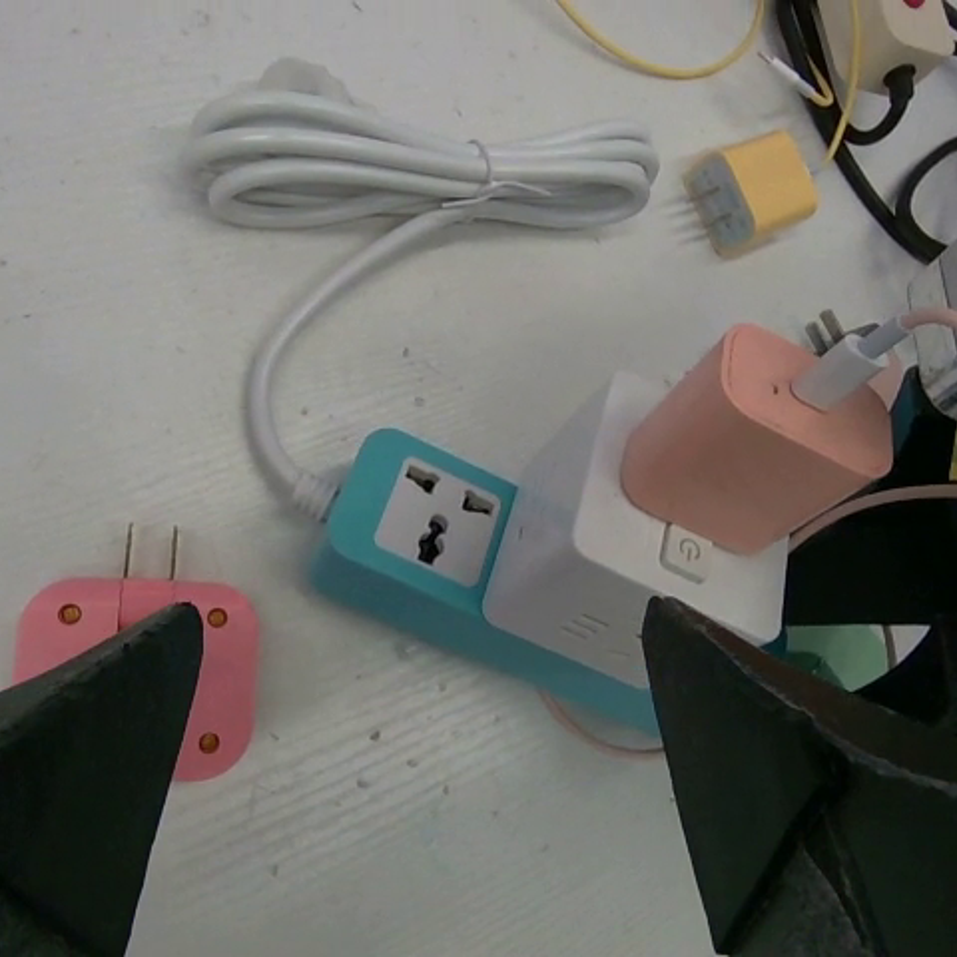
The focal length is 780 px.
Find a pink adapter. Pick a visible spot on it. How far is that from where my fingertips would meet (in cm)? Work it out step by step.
Where the fingertips would meet: at (424, 613), depth ~ 14.8 cm
Pink adapter: at (736, 459), depth ~ 16.2 cm
Ahead = object depth - fingertip depth = 16.2 - 14.8 = 1.4 cm
Right of the fingertips ~ 6.4 cm
Down from the fingertips ~ -3.0 cm
Straight-line distance = sqrt(ahead**2 + right**2 + down**2) = sqrt(1.4**2 + 6.4**2 + (-3.0)**2) = 7.2 cm
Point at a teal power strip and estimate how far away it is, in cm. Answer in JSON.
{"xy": [355, 573], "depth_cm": 22.2}
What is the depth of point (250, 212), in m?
0.260
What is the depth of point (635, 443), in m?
0.181
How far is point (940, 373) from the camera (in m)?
0.148
